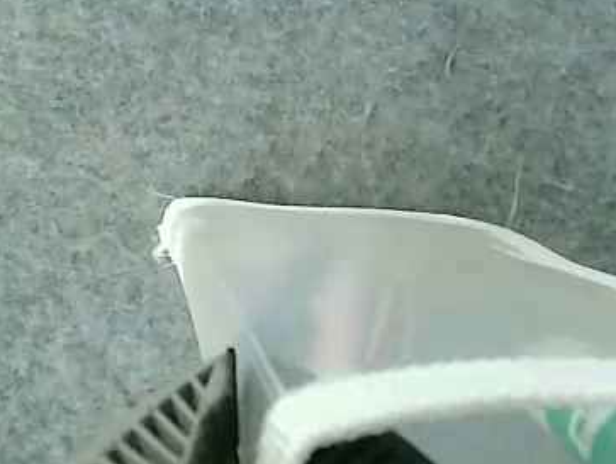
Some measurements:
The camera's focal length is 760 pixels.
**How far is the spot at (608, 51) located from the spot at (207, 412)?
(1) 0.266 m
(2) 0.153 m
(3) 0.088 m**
(1)

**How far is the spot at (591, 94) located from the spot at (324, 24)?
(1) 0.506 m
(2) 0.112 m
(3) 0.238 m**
(2)

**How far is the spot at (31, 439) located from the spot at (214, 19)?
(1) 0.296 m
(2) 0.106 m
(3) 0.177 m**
(3)

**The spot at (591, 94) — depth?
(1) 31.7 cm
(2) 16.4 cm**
(1)

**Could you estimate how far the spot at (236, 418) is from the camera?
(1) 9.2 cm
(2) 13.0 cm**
(2)

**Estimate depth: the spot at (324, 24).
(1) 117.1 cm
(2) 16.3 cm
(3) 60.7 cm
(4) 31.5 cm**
(4)

